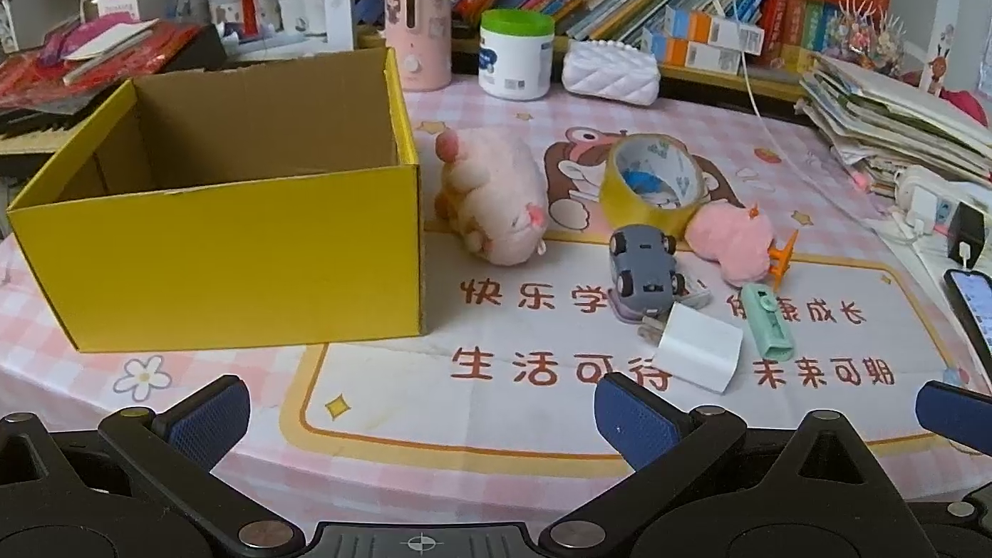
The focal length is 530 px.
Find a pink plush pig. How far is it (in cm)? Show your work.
Position in the image: (494, 204)
Opposite edges: (491, 127), (491, 264)
Span in pixels = 264 − 127 = 137 px
Actual span ≈ 9.9 cm
Distance = focal length × actual span / span in pixels = 530 × 9.9 / 137 = 38.3 cm
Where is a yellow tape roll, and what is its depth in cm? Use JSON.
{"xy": [654, 179], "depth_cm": 44.2}
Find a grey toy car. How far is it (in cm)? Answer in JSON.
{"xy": [643, 269], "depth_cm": 31.4}
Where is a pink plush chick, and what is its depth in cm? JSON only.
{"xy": [732, 240], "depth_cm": 34.6}
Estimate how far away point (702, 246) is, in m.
0.369
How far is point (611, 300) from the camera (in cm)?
34.5
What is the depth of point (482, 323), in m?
0.334
